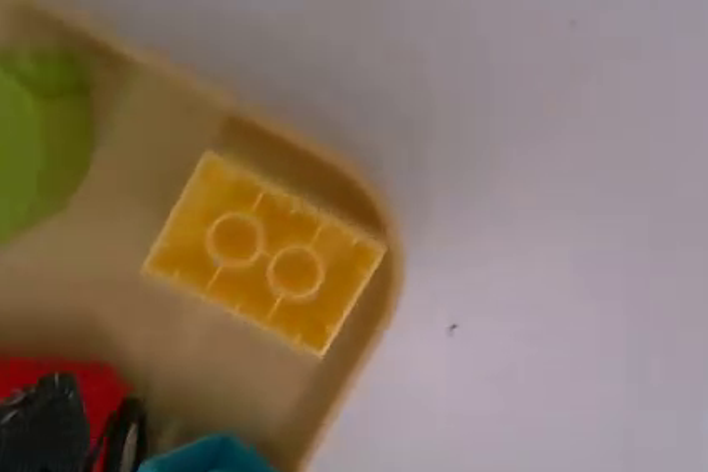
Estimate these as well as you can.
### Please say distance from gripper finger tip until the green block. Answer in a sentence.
The straight-line distance between the gripper tips and the green block is 0.103 m.

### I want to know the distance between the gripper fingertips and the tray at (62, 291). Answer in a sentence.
From the end effector fingertips to the tray it is 0.120 m.

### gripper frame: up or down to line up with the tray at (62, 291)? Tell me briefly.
Go down.

